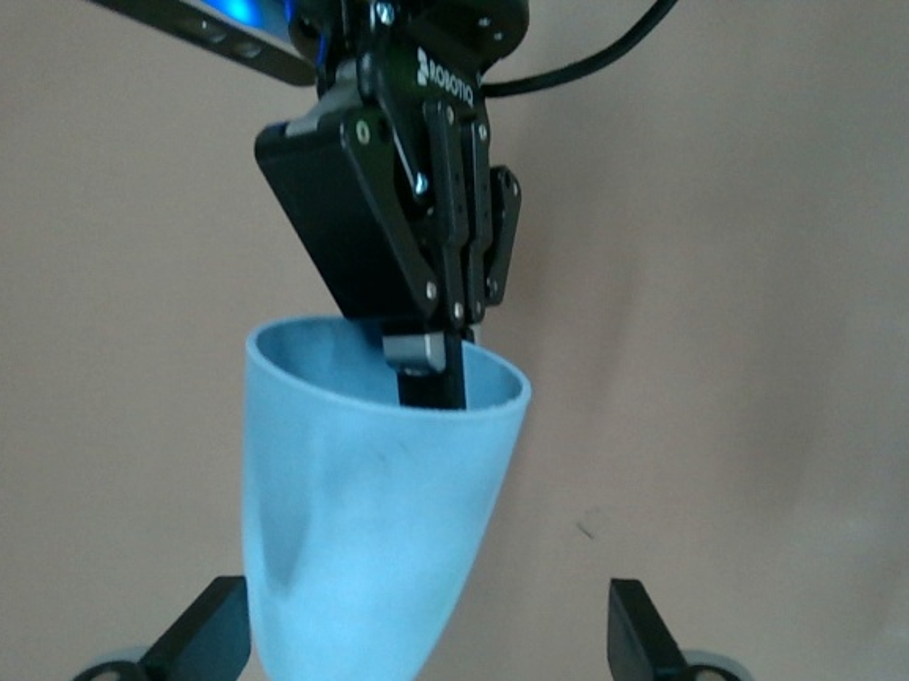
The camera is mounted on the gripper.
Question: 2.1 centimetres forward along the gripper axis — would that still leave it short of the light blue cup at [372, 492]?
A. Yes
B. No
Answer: B.

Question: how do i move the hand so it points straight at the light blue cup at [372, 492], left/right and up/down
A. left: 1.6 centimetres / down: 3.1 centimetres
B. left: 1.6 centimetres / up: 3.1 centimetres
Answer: B.

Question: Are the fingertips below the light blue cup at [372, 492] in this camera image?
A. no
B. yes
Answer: B.

